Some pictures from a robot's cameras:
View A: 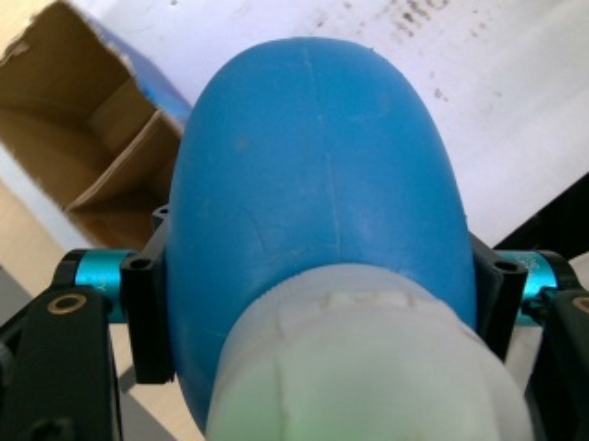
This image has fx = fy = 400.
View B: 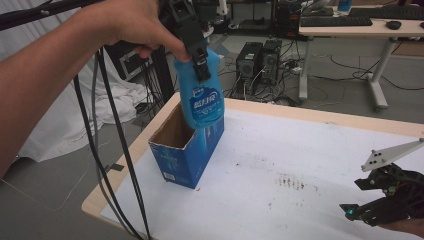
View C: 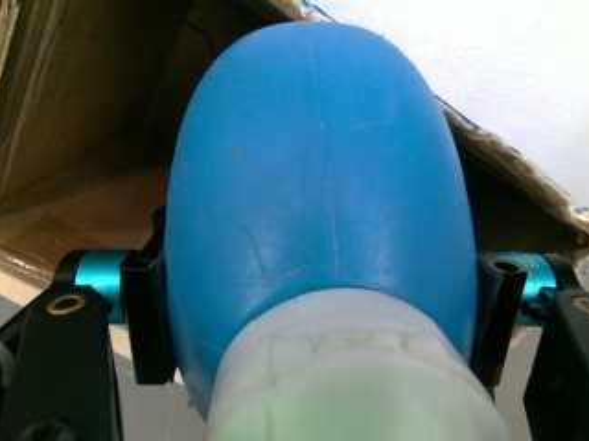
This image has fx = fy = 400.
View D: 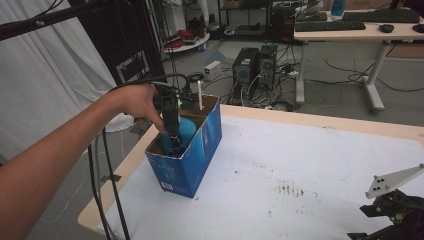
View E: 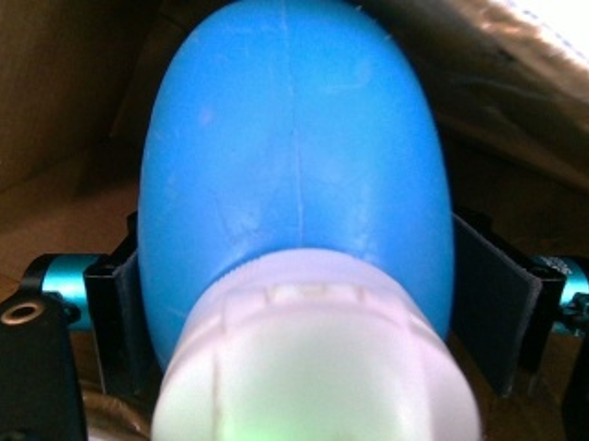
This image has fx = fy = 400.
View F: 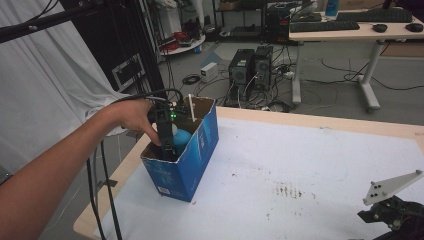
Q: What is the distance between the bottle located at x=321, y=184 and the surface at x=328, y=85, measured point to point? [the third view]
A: It's about 2.1 centimetres.
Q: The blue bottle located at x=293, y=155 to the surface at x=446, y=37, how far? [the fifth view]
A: About 3.2 centimetres apart.
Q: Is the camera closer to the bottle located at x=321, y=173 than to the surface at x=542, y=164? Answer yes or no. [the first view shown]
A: Yes
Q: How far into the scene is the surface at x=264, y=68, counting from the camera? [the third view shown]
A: Maybe 8.1 centimetres.
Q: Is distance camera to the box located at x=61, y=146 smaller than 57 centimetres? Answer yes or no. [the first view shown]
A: Yes
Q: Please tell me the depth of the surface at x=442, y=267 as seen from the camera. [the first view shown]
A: It's roughly 7.8 centimetres from the lens.
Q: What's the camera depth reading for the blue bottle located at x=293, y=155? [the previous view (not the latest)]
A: I'd say 6.7 centimetres.
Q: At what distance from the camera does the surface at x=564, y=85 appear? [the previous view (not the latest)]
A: I'd say 5.8 centimetres.
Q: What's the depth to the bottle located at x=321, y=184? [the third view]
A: 7.3 centimetres from the camera.
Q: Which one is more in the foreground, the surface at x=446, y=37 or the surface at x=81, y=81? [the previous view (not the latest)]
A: The surface at x=446, y=37 is closer.
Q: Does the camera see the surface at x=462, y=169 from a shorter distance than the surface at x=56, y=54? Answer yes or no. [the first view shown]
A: No
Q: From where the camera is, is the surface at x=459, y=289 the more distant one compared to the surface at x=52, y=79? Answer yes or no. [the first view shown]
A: No
